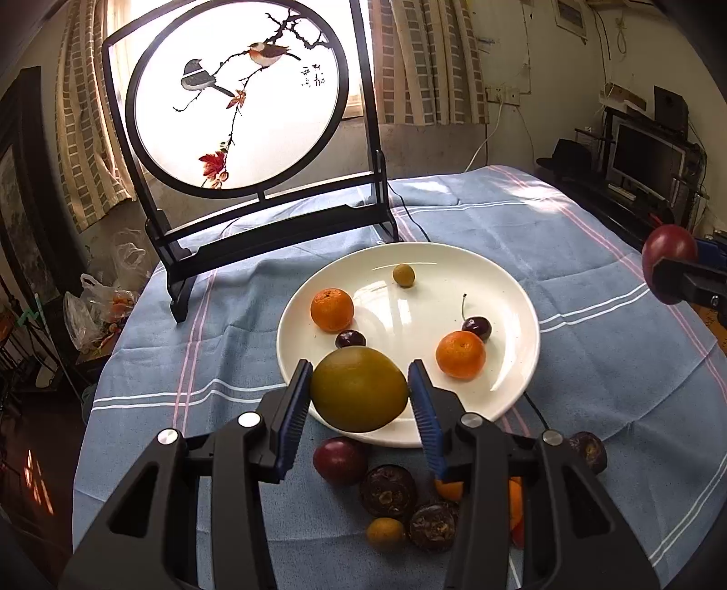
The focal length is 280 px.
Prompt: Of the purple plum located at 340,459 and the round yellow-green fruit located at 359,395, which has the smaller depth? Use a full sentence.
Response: In the depth comparison of the purple plum located at 340,459 and the round yellow-green fruit located at 359,395, the closer one is the round yellow-green fruit.

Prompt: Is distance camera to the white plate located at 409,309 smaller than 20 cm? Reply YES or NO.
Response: NO

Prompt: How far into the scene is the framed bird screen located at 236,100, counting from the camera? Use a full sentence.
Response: Relative to the camera, the framed bird screen located at 236,100 sits at a depth of 26 cm.

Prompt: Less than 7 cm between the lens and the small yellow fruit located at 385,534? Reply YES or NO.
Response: NO

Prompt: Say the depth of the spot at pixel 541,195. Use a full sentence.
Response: Along the camera's viewing axis, the spot at pixel 541,195 is 49 cm out.

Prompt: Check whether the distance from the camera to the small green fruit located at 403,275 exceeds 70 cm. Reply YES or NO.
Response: NO

